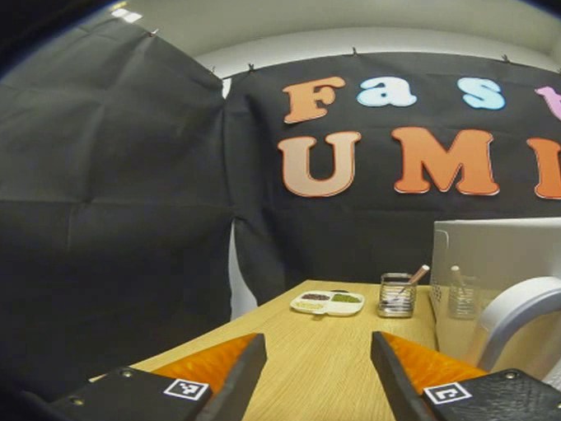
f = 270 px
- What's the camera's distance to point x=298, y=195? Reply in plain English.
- From the viewpoint of this photo, point x=298, y=195 is 1.016 m away.
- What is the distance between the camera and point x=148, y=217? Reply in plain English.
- The picture puts point x=148, y=217 at a depth of 0.778 m.
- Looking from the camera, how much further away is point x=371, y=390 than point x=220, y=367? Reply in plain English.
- Relative to point x=220, y=367, point x=371, y=390 is further back by 0.129 m.
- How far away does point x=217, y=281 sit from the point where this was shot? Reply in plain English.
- The camera sees point x=217, y=281 at a depth of 1.037 m.
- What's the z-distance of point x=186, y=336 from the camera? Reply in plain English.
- Point x=186, y=336 has a depth from the camera of 0.827 m.
